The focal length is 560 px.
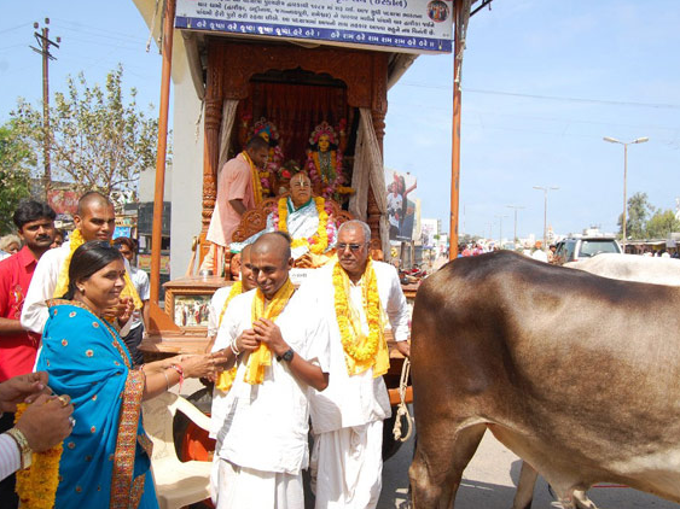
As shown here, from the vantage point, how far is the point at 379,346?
11.6 feet

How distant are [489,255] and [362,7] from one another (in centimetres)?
318

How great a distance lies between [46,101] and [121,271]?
2285cm

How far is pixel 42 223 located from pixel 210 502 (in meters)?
2.16

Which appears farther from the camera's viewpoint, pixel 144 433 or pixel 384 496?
pixel 384 496

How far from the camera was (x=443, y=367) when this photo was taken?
283 centimetres

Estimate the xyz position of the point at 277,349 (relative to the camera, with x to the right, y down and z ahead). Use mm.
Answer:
(-284, 431, 2567)

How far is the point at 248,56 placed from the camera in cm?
662

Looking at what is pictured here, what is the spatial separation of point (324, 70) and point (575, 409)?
17.2 ft

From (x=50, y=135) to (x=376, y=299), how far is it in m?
17.9

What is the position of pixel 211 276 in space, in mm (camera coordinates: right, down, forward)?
(-1254, 219, 5568)

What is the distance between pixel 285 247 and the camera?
274 cm

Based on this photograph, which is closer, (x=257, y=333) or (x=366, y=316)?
(x=257, y=333)

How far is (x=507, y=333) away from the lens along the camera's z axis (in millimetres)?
2577

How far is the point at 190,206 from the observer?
13.2m

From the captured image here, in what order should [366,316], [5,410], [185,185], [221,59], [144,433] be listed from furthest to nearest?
[185,185] → [221,59] → [366,316] → [144,433] → [5,410]

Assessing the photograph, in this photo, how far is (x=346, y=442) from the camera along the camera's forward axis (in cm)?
344

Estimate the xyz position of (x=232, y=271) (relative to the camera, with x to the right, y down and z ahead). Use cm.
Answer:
(-89, 15, 471)

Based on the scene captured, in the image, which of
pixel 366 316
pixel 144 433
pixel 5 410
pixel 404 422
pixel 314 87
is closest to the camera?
pixel 5 410

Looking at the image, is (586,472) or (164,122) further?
(164,122)

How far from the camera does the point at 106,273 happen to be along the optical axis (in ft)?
7.61

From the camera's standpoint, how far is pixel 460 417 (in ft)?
9.21

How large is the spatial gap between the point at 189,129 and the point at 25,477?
1162cm
